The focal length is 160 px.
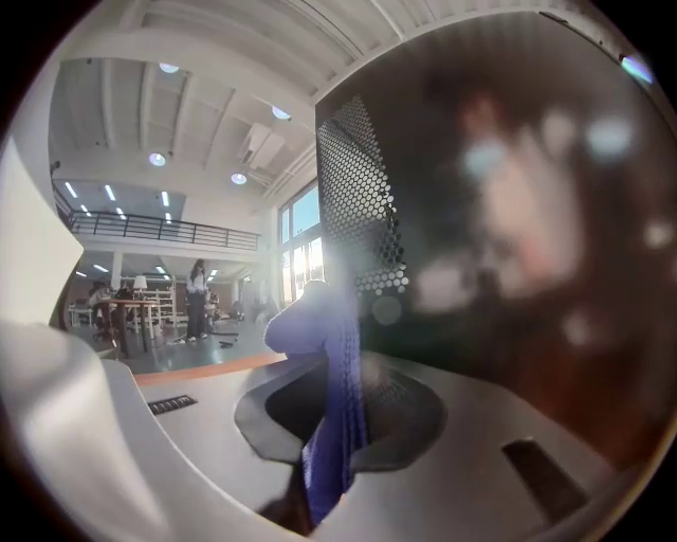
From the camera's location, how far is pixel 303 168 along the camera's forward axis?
4468 mm

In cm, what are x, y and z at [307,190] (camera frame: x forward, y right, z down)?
(522.6, -130.2, -296.7)

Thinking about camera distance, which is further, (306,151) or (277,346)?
(306,151)

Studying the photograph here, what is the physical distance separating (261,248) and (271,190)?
96.26 inches

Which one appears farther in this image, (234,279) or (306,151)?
(234,279)

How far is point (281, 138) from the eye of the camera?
360.3 cm

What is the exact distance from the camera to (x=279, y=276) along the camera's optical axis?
237.95 inches

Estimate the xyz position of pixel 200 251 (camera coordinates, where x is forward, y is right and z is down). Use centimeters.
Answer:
(445.3, -500.0, -77.5)

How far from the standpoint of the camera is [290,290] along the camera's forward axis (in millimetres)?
5517

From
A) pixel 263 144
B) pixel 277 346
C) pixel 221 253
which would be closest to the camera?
pixel 277 346

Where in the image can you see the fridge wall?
(528,242)

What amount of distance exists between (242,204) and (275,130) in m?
3.336

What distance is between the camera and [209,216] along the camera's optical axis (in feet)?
15.329

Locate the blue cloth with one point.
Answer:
(330, 393)

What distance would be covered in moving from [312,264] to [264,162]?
12.447 ft

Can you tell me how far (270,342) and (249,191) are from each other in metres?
7.692

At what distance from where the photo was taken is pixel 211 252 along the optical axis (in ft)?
15.581

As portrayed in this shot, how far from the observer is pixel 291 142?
3.924 meters

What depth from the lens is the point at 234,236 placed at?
553.2 centimetres

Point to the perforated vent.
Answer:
(359, 201)
